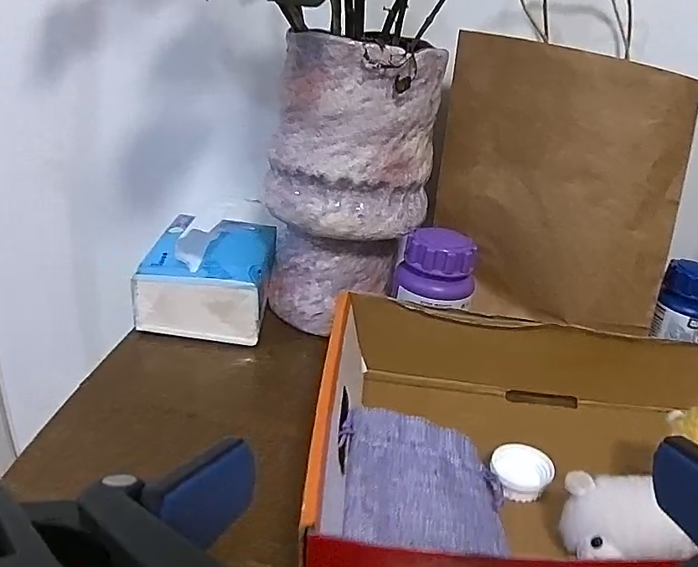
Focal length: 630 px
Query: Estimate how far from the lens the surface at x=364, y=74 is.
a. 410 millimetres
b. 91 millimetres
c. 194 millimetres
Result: a
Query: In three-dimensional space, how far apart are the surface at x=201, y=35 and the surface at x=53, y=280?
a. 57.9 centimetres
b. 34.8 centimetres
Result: b
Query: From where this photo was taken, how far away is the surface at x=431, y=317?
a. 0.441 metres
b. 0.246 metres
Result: a
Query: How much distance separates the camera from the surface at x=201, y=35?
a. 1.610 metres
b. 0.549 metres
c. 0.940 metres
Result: b
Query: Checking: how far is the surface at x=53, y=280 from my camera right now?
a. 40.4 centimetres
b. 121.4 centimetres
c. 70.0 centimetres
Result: c
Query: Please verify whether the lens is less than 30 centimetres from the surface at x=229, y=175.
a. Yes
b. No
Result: b
